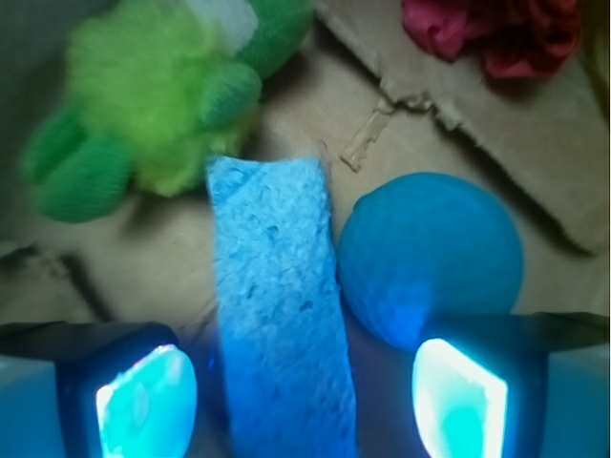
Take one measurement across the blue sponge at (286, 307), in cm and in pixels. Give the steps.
Real size ≈ 2.4 cm
Edges: (219, 315), (339, 301)
Apparent size = √((339 − 219)² + (315 − 301)²) = 121 px
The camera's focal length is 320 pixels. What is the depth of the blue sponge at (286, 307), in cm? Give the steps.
Depth = focal length × real size / apparent size = 320 × 2.4 / 121 = 6.3 cm
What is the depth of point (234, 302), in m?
0.063
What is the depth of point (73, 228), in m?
0.081
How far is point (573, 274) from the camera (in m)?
0.088
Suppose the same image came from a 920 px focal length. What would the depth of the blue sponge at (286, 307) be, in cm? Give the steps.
Depth = focal length × real size / apparent size = 920 × 2.4 / 121 = 18.2 cm
